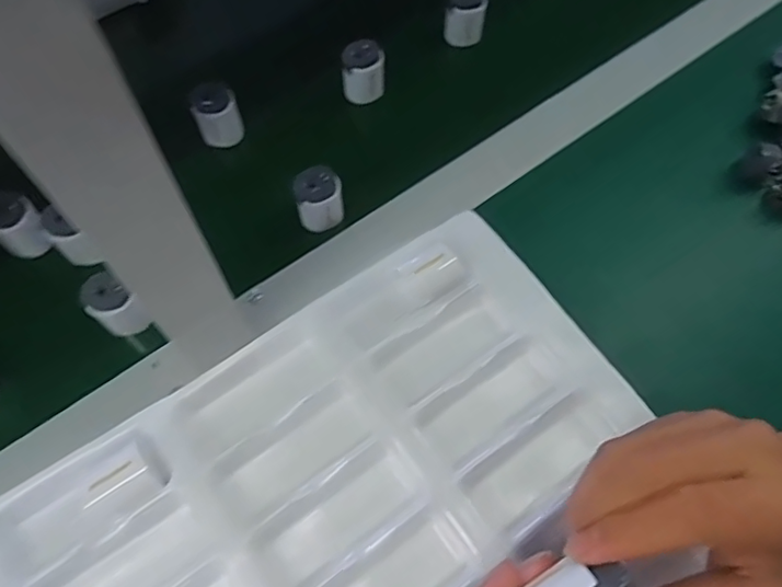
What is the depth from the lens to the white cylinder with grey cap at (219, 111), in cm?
45.3
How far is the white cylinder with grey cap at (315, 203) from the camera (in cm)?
42.6
